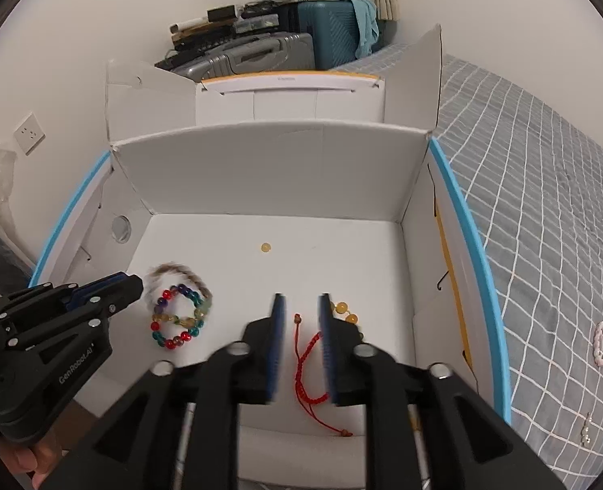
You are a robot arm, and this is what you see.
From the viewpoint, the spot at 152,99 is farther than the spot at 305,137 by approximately 0.063 m.
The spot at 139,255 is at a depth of 0.264 m.
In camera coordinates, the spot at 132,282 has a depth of 0.144 m.
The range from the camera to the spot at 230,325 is 0.213 m.
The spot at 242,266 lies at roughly 0.248 m from the camera.
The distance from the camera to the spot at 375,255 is 0.248 m.
